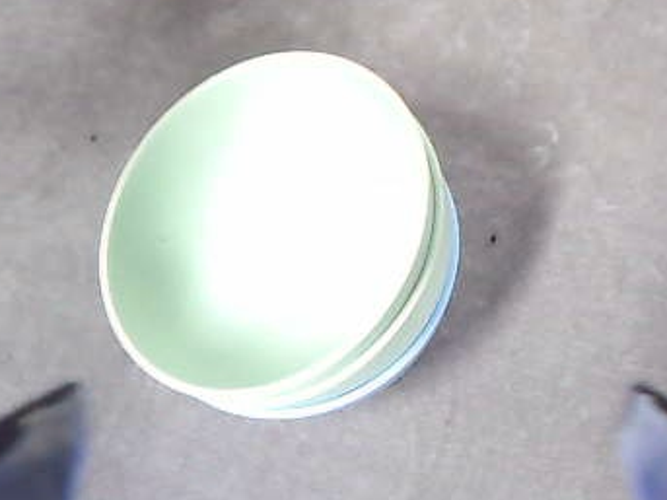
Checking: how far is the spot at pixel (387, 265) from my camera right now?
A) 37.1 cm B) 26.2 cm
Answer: A)
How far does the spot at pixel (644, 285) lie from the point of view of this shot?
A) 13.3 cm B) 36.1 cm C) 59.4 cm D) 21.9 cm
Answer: B)
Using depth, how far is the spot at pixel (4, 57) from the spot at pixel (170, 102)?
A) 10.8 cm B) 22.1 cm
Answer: A)
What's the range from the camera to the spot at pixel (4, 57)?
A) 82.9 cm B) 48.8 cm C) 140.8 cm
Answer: B)
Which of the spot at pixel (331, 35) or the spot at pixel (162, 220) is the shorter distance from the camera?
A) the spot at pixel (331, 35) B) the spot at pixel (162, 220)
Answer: B)
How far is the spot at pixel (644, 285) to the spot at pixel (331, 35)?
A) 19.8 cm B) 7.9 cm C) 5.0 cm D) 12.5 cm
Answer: A)
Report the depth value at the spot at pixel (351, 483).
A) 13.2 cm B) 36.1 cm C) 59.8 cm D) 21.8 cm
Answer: B)
